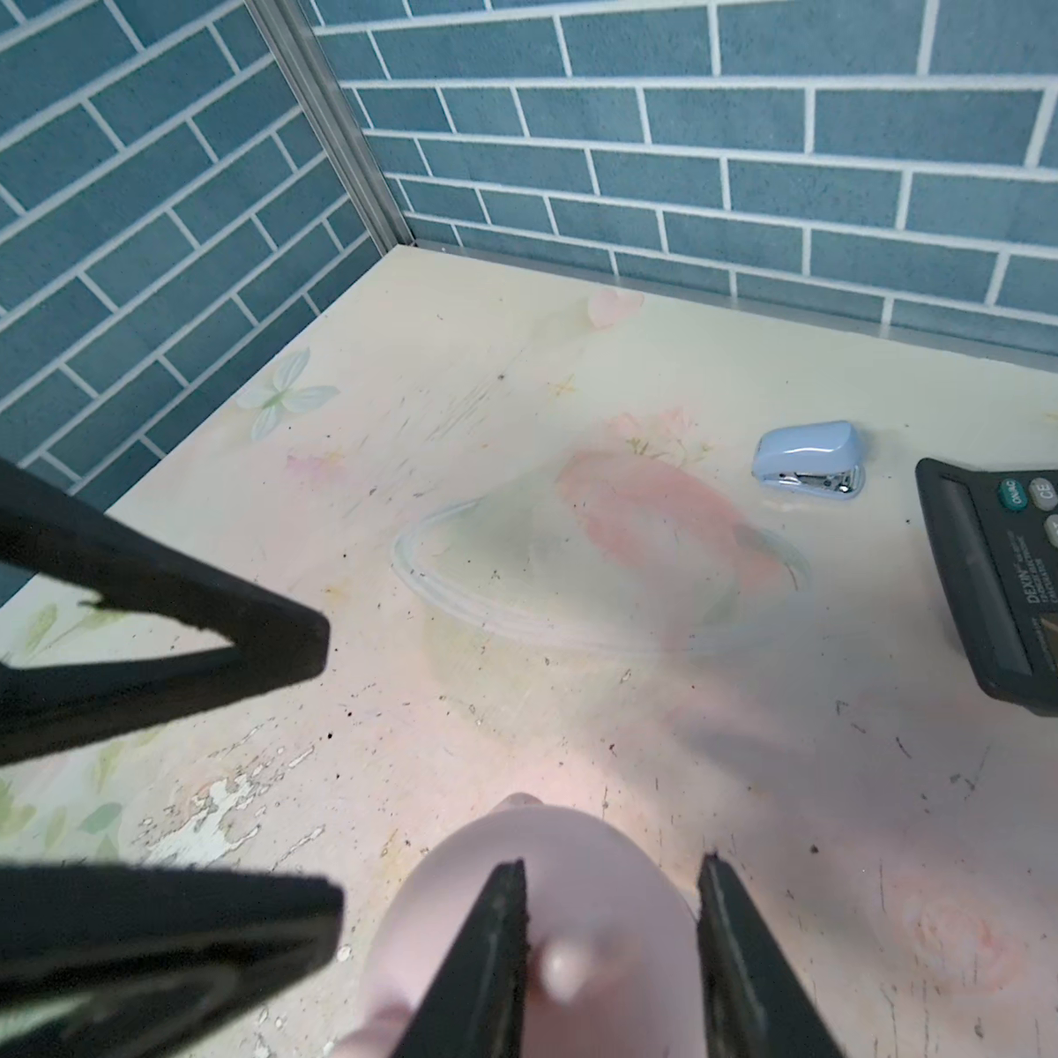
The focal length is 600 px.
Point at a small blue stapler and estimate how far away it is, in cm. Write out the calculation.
Pixel: (804, 457)
Edge pixels: (755, 456), (862, 460)
Size in the image = sqrt((862 - 755)**2 + (460 - 456)**2) = 107 px
Real size ~ 5.8 cm
Distance from the camera = focal length * real size / size in the image = 600 * 5.8 / 107 = 32.5 cm
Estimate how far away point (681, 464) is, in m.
0.397
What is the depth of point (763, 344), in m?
0.444
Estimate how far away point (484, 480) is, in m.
0.434
